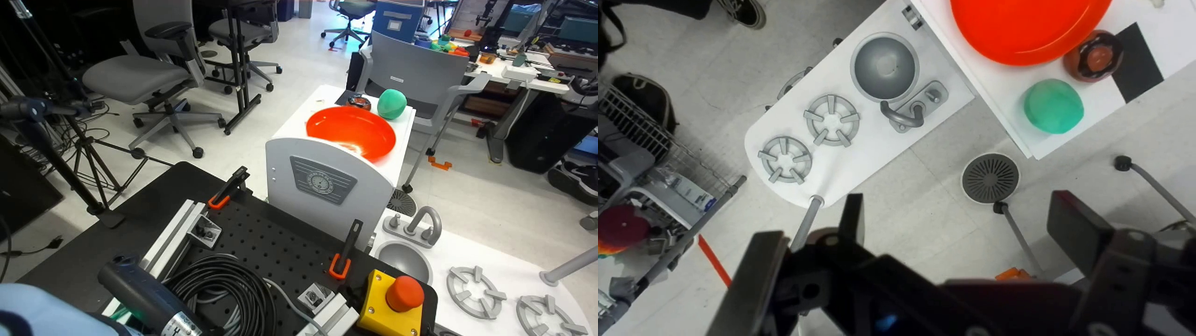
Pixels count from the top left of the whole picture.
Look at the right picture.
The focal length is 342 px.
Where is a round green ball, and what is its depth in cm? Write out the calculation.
Location: (1054, 106)
Endpoints: (1033, 84), (1072, 129)
Size in the image = sqrt((1072 - 1033)**2 + (129 - 84)**2) = 60 px
Physical size ~ 7.1 cm
Depth = focal length * physical size / size in the image = 342 * 7.1 / 60 = 40.5 cm
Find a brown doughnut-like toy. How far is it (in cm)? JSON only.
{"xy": [1094, 57], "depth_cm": 40.0}
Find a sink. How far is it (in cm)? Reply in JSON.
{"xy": [885, 68], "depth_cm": 82.6}
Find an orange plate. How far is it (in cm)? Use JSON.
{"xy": [1030, 27], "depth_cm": 40.7}
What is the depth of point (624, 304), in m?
1.221
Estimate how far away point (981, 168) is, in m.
1.361
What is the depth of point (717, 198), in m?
1.386
